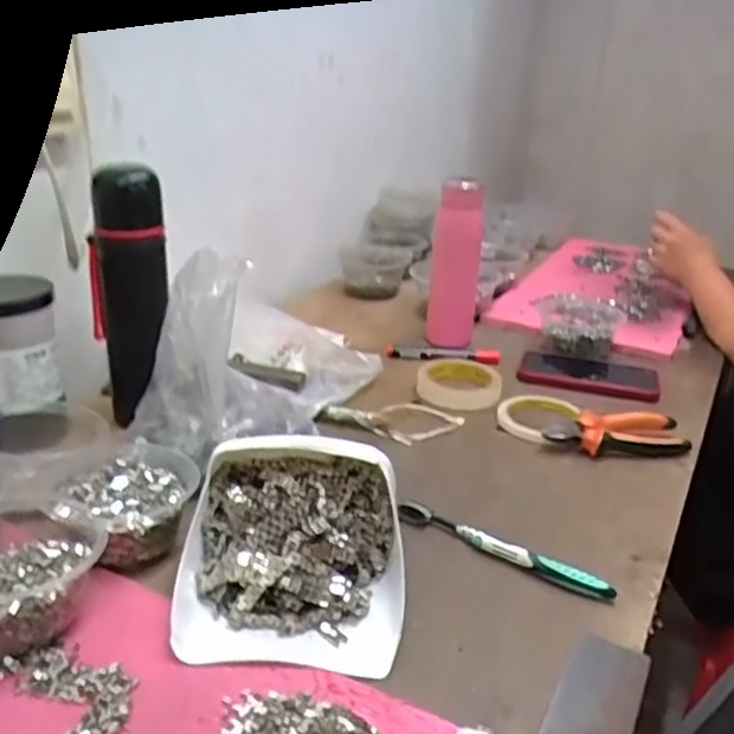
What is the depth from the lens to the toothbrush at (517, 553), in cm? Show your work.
Opposite edges: (397, 506), (616, 596)
Physical span parallel to the image plane ≈ 19.0 cm
Span in pixels = √((616 - 397)² + (596 - 506)²) = 237 px
Focal length ≈ 750 px
Distance = focal length × physical span / span in pixels = 750 × 19.0 / 237 = 60.1 cm
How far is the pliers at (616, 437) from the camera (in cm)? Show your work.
Opposite edges: (544, 439), (688, 440)
Physical span parallel to the image plane ≈ 14.9 cm
Span in pixels = √((688 - 544)² + (440 - 439)²) = 144 px
Distance = focal length × physical span / span in pixels = 750 × 14.9 / 144 = 77.6 cm
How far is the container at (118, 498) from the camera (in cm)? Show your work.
Opposite edges: (54, 489), (200, 473)
Physical span parallel to the image plane ≈ 11.6 cm
Span in pixels = √((200 - 54)² + (489 - 473)²) = 147 px
Distance = focal length × physical span / span in pixels = 750 × 11.6 / 147 = 59.2 cm
